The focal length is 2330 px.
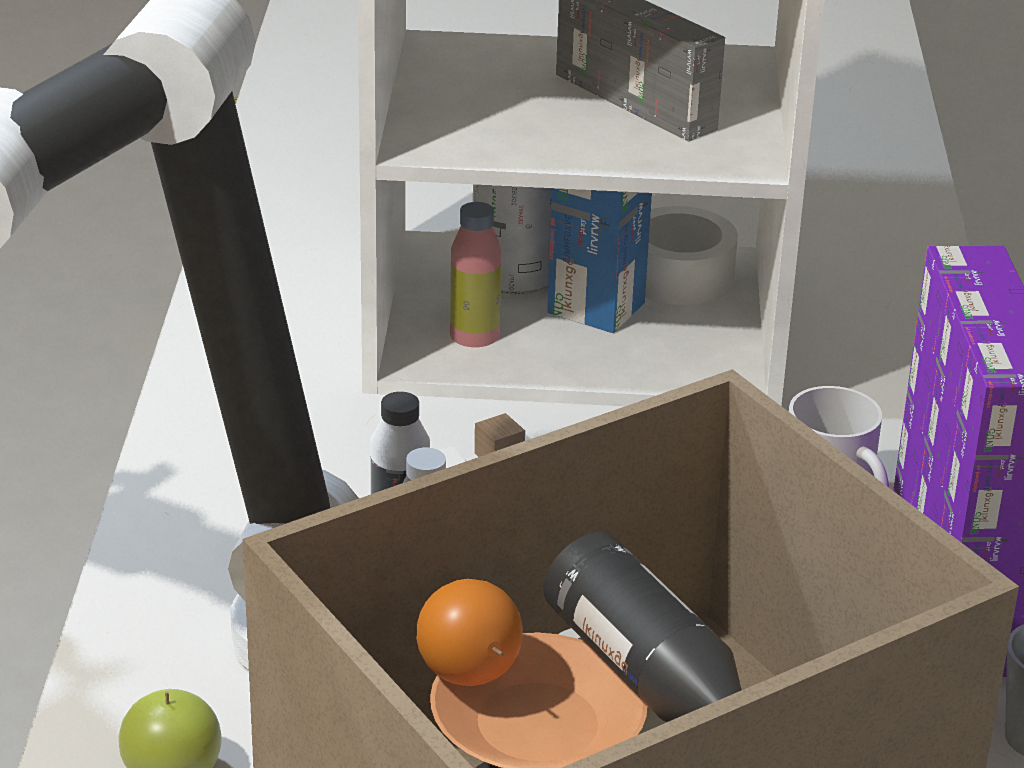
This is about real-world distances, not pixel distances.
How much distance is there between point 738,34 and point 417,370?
840mm

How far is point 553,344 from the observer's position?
2110 millimetres

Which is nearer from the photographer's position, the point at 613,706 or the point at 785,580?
the point at 613,706

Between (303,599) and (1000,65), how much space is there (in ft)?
10.970

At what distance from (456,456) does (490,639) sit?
46.8cm

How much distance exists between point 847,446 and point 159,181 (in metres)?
2.385

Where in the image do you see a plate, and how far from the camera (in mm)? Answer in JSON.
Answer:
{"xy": [541, 707], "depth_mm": 1535}

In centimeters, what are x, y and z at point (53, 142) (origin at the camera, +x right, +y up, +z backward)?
(-28.4, 15.0, -144.3)

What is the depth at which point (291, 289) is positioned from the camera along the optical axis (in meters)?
2.206

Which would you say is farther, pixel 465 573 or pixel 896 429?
pixel 896 429

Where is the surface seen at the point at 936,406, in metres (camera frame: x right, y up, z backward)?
(0.319, -0.017, -1.749)

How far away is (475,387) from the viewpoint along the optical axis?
80.67 inches

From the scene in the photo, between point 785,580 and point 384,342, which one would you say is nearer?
point 785,580

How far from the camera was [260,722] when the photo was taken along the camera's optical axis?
1.578 meters

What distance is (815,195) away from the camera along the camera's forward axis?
94.14 inches

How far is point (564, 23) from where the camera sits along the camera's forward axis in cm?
205.5

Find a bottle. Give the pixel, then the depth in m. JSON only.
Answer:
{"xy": [639, 627], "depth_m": 1.491}

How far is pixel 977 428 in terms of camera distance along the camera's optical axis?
5.355 ft

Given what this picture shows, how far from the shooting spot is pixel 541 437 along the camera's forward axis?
1.616 metres
